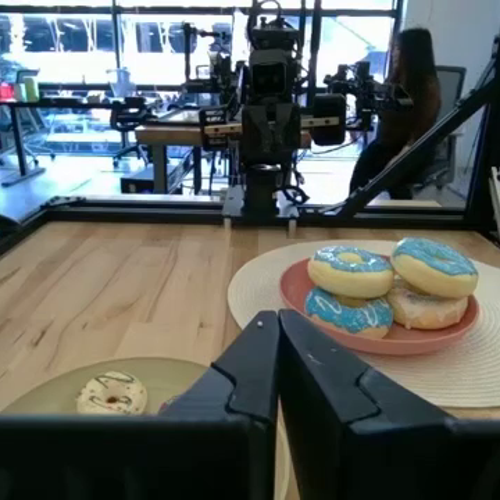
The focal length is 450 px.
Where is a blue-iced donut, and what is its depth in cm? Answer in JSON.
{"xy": [352, 271], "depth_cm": 41.8}
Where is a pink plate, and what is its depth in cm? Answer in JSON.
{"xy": [407, 342], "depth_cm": 38.4}
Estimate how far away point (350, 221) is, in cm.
76.8
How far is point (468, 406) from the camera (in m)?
0.35
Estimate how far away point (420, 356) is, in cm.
40.7
